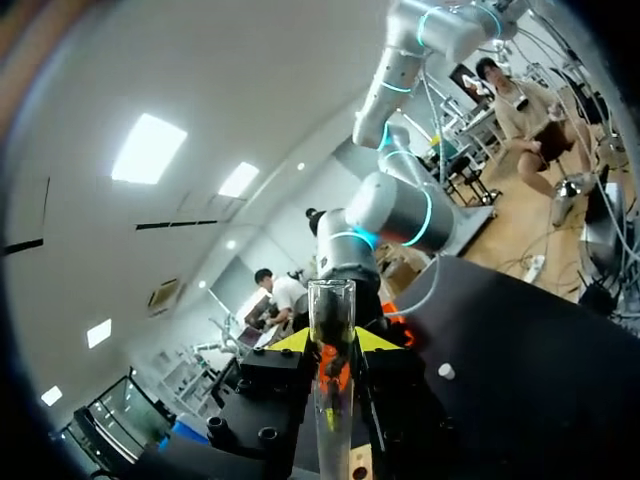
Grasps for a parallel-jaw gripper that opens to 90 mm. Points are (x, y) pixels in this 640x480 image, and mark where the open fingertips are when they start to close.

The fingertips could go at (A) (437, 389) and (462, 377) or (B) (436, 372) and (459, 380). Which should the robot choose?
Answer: B

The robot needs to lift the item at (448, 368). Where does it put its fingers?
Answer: [[440, 383], [458, 365]]

